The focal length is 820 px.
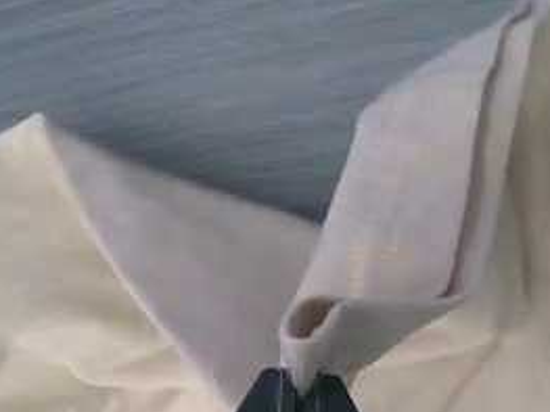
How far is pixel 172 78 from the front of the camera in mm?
370

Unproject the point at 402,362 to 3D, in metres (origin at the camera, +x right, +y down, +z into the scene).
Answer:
(0.049, 0.060, 0.306)

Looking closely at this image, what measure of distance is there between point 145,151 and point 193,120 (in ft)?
0.092

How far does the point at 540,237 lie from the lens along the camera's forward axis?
0.947ft

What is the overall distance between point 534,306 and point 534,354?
0.017 m

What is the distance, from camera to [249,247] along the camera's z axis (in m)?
0.321

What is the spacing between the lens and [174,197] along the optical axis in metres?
0.337

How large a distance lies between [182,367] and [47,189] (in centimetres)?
9.5

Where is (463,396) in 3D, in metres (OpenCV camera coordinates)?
(0.070, 0.071, 0.297)

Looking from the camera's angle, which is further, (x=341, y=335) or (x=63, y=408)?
(x=63, y=408)

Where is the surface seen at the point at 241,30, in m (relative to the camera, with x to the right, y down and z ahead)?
(-0.014, -0.073, 0.356)

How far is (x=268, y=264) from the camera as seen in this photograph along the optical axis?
1.038 feet

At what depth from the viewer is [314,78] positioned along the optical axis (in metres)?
0.337

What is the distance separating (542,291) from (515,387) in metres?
0.036

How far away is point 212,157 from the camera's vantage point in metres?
0.357

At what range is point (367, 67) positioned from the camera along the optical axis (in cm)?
32.7

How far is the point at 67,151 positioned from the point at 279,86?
9.1 cm

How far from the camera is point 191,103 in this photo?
0.364 meters

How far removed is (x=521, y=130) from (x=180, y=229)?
134 millimetres
